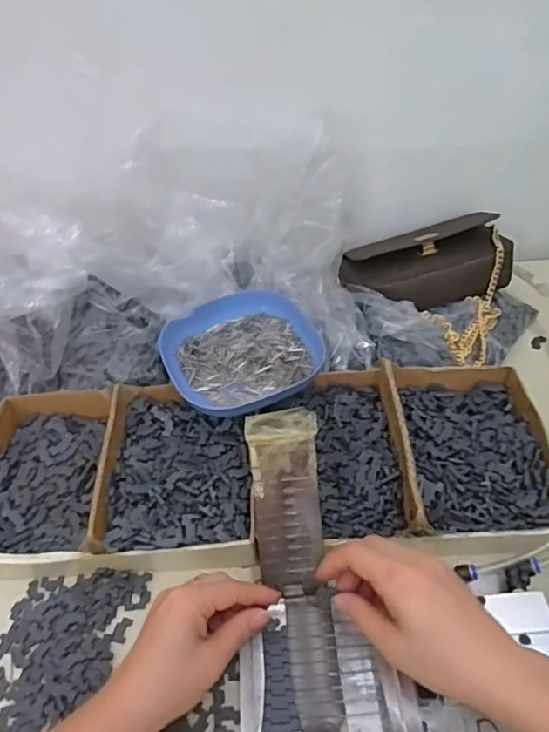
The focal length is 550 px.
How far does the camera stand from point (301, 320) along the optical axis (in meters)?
0.545

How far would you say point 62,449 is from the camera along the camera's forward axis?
50.5cm

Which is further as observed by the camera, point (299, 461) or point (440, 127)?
point (440, 127)

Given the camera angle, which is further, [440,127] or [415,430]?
[440,127]

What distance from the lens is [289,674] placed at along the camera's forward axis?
1.201 feet

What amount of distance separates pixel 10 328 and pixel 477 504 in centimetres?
48.5

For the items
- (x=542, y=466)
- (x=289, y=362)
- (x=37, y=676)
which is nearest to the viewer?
(x=37, y=676)

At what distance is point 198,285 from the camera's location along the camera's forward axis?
551 millimetres

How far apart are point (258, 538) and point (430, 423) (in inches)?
7.57

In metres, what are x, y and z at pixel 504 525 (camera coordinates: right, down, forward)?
(0.178, 0.124, 0.423)

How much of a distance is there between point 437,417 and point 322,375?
0.111 meters

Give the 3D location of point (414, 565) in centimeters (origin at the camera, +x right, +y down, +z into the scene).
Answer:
(8.2, 11.7, 31.7)

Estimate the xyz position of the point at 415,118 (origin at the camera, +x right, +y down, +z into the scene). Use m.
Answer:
(0.155, -0.272, 0.620)

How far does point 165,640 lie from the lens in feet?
1.066

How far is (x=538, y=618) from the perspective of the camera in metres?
0.371

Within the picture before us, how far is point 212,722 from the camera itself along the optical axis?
0.366 meters

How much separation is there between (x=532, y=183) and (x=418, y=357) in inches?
10.35

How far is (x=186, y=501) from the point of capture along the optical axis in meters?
0.439

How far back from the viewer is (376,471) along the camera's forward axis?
44.8cm

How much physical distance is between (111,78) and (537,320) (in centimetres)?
61.5

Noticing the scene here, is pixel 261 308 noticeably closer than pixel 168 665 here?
No

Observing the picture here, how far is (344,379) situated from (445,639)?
0.261m

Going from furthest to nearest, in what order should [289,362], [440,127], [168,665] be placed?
[440,127]
[289,362]
[168,665]
